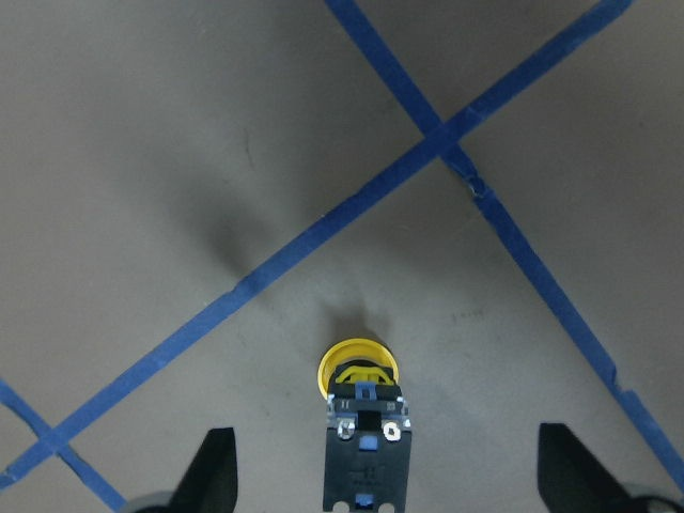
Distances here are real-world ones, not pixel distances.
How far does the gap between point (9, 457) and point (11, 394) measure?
3.5 centimetres

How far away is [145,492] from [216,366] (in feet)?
0.261

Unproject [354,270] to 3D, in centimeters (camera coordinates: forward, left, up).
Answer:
(23.0, -0.4, -0.6)

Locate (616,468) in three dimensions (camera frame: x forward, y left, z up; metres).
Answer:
(0.255, -0.140, -0.109)

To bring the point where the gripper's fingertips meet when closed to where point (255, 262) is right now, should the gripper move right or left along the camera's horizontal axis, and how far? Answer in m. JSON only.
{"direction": "left", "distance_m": 0.053}

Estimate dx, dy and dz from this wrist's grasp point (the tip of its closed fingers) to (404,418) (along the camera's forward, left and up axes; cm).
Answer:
(1.3, -0.8, 0.2)

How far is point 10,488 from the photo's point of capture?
0.250 metres

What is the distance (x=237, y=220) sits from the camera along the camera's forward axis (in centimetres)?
22.4

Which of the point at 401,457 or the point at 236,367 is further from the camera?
the point at 236,367

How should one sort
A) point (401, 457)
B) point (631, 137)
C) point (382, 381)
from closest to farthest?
point (401, 457), point (382, 381), point (631, 137)

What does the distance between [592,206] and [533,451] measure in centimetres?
12.6

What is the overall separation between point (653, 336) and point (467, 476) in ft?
0.378

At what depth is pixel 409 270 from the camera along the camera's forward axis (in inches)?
9.07

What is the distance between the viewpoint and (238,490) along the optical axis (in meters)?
0.254

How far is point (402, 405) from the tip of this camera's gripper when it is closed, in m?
0.020

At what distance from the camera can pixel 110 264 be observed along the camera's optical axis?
227 mm

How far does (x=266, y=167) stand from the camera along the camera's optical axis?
0.219 meters

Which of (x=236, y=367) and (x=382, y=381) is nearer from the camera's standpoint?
(x=382, y=381)

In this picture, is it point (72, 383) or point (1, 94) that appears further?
point (72, 383)

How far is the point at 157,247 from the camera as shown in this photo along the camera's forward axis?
226mm

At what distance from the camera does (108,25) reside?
0.673 feet

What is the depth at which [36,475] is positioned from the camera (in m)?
0.249

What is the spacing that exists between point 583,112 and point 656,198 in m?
0.053

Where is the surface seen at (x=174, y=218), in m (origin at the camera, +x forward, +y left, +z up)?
(0.223, 0.076, 0.018)

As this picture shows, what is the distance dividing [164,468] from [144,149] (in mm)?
158

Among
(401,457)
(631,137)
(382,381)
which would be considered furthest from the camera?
(631,137)

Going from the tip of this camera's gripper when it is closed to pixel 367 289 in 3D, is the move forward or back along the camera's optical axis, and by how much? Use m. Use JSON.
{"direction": "forward", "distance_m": 0.072}
